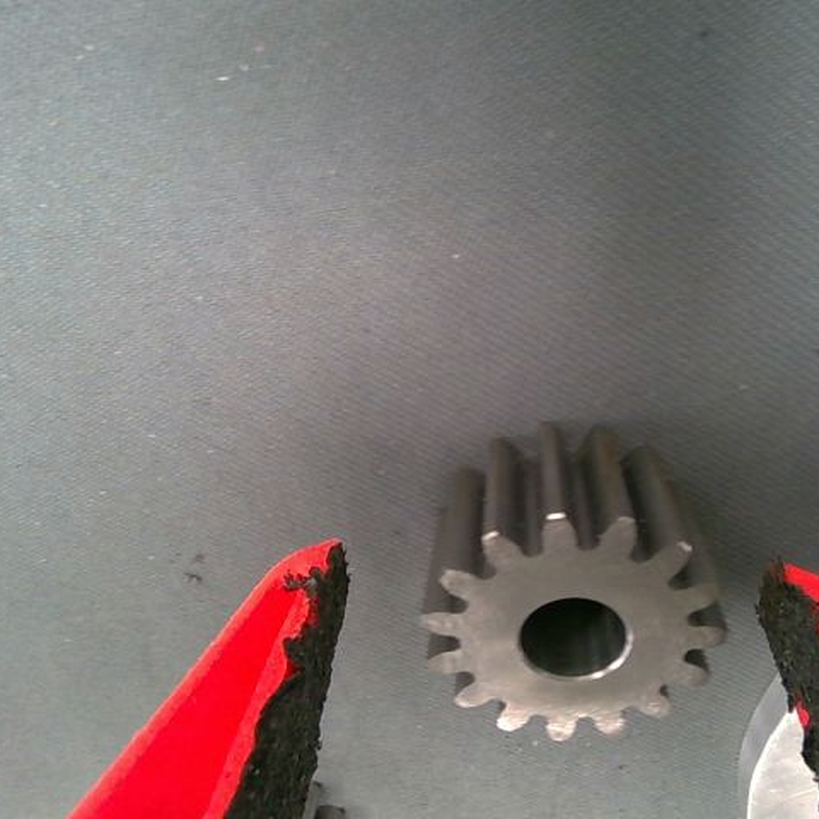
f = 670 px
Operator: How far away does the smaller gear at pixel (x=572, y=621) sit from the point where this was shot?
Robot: It's 10.2 cm away.
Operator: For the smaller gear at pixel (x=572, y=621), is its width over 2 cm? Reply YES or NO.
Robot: YES
